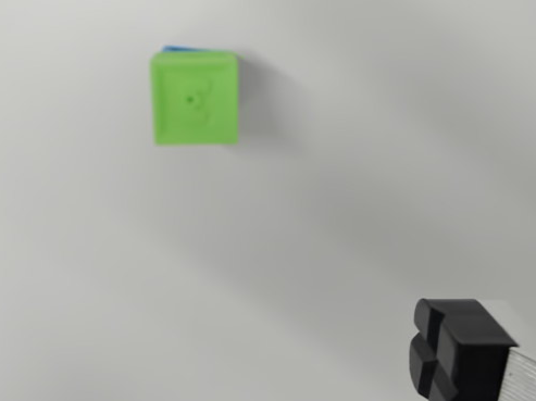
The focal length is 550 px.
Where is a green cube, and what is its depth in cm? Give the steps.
Position in the image: (194, 83)
Opposite edges: (152, 97), (237, 97)
Apparent size = 237 - 152 = 85 px
Actual size ≈ 5.4 cm
Depth = focal length * actual size / apparent size = 550 * 5.4 / 85 = 34.9 cm
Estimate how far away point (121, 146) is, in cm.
46.0
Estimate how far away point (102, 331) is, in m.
0.508
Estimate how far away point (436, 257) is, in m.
0.489
